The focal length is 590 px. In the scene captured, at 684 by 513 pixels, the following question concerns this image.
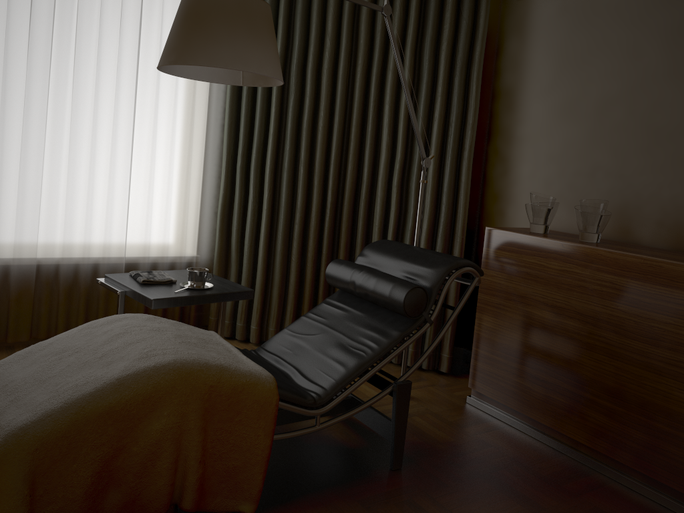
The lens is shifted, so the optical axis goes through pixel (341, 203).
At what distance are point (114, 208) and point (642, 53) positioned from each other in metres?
2.85

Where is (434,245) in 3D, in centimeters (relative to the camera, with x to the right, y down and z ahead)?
(54, 24, 342)

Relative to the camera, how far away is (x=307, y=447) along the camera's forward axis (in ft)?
7.72

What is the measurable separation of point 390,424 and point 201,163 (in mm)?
2039

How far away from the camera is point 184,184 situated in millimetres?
3562

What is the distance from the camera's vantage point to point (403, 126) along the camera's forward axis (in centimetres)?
338

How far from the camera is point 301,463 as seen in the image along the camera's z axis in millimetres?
2228

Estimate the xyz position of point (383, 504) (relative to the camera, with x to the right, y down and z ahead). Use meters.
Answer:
(0.14, 1.02, 2.01)

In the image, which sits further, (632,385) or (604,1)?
(604,1)

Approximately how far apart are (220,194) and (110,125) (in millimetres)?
737

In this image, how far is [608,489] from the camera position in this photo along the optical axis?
225cm

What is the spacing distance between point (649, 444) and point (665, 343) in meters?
0.39

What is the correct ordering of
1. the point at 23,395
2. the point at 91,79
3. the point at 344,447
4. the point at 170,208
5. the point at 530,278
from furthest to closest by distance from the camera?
the point at 170,208
the point at 91,79
the point at 530,278
the point at 344,447
the point at 23,395

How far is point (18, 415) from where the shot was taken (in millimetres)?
1588

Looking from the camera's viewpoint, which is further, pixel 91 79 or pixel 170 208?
pixel 170 208

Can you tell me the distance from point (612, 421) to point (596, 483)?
0.24 m

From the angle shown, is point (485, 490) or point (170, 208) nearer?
point (485, 490)

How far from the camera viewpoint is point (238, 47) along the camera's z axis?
1.95 m

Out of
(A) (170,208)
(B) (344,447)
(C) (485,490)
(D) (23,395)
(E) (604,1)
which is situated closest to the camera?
(D) (23,395)

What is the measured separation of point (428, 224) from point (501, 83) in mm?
928

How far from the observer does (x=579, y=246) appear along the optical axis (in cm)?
248

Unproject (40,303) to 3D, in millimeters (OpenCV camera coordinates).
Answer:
(-1641, 545, 3210)

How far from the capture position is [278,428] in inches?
98.4
